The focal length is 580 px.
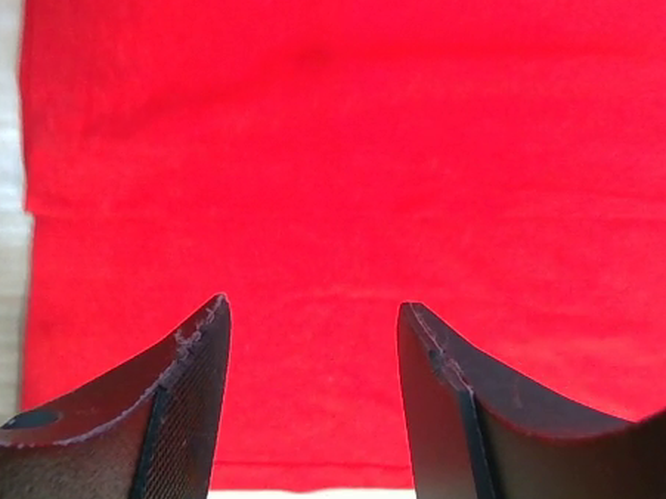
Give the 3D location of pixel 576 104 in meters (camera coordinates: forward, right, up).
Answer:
(0.256, 0.109, 0.065)

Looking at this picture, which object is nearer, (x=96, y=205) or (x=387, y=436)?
(x=96, y=205)

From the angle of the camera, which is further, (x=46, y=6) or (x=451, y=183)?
(x=451, y=183)

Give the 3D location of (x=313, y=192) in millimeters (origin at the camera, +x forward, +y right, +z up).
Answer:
(253, -8, 25)

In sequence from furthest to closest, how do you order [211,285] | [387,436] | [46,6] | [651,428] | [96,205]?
[387,436] → [211,285] → [96,205] → [46,6] → [651,428]

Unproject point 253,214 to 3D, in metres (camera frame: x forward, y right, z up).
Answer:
(0.252, -0.035, 0.015)

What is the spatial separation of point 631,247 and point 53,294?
276 millimetres

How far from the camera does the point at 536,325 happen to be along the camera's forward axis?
0.992 feet

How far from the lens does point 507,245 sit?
0.280 meters

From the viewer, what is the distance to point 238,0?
0.216 meters

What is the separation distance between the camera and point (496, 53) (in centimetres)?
24.1

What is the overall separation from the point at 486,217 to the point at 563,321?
0.078m

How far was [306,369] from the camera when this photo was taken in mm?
289

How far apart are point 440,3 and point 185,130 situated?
114mm

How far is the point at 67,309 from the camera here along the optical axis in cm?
25.4

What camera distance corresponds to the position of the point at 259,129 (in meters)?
0.237

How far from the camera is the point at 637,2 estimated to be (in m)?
0.241

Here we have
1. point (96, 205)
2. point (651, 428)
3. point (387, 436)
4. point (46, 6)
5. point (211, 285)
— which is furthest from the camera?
point (387, 436)

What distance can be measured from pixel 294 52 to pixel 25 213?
5.00 inches

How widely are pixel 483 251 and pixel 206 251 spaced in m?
0.131

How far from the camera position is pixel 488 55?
0.241m

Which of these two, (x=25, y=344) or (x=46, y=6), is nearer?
(x=46, y=6)

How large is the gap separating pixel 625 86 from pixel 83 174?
0.236 m
